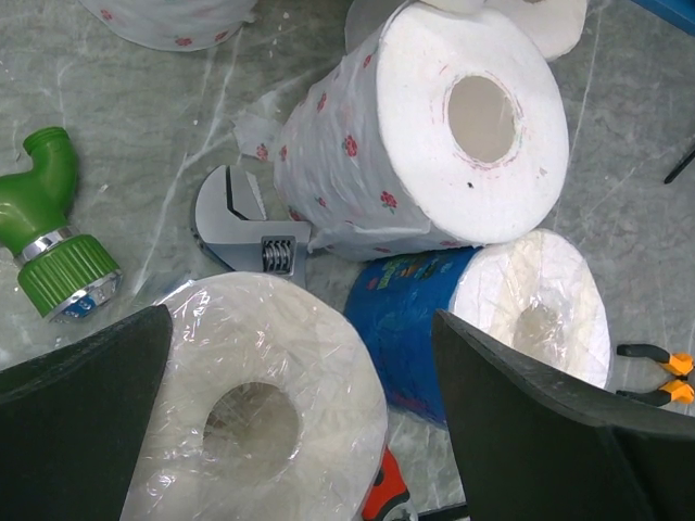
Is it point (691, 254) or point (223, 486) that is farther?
point (691, 254)

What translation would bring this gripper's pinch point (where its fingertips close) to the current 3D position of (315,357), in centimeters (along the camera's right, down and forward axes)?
(0.4, 1.8, 2.5)

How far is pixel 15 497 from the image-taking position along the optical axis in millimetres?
70

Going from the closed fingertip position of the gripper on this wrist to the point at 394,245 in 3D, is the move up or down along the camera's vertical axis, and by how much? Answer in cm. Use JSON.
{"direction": "up", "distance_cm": 2.6}

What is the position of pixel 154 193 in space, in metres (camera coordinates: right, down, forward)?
(-0.104, -0.036, 0.246)

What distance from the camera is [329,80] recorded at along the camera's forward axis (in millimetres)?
228

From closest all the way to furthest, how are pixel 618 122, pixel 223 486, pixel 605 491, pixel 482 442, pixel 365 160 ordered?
pixel 605 491 < pixel 482 442 < pixel 223 486 < pixel 365 160 < pixel 618 122

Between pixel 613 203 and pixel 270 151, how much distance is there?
13.03 inches

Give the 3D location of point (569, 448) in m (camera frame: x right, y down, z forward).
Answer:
(0.034, 0.029, 0.073)

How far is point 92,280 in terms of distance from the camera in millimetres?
199

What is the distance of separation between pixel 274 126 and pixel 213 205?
66 millimetres

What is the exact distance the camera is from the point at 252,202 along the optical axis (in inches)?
10.27

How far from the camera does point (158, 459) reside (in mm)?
143

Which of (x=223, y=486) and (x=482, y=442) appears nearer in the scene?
(x=482, y=442)

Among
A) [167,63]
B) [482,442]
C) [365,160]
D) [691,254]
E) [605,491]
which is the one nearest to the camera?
[605,491]

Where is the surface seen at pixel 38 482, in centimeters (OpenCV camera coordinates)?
(-5.3, 3.8, 7.6)

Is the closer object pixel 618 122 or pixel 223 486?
pixel 223 486

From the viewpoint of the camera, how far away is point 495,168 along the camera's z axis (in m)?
0.209

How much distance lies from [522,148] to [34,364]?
0.204m

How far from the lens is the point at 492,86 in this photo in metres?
0.213

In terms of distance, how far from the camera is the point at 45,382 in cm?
8.0

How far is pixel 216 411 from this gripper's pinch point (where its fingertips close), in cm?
4.3

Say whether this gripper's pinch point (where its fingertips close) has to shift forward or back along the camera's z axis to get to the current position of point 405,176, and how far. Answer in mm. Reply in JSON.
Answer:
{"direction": "forward", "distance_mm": 37}

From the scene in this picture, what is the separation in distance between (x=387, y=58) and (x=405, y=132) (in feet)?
0.099

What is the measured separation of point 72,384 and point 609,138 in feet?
1.593

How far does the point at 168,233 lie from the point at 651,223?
0.447 meters

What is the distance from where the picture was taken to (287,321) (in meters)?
0.169
